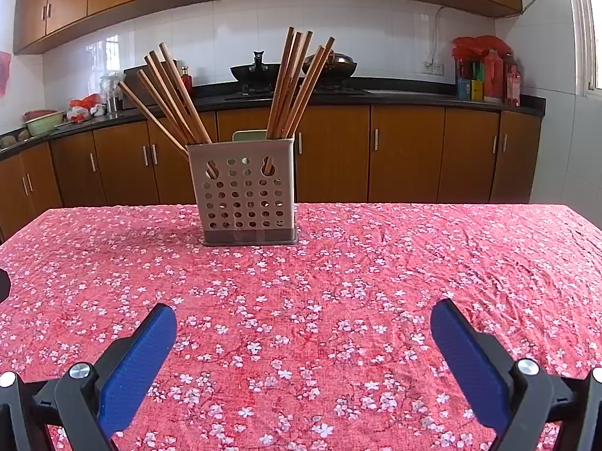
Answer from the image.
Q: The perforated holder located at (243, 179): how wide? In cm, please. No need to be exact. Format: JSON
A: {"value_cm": 13}
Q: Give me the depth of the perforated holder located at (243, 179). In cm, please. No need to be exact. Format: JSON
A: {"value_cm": 38}
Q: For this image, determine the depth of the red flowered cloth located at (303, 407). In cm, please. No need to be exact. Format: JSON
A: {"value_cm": 20}
